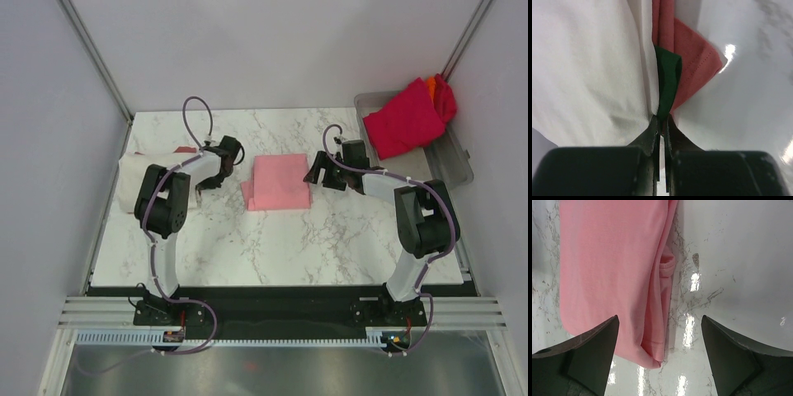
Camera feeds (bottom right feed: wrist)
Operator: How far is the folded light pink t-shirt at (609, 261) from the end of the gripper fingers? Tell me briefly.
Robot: The folded light pink t-shirt at (609, 261) is located 9.3 centimeters from the end effector's fingertips.
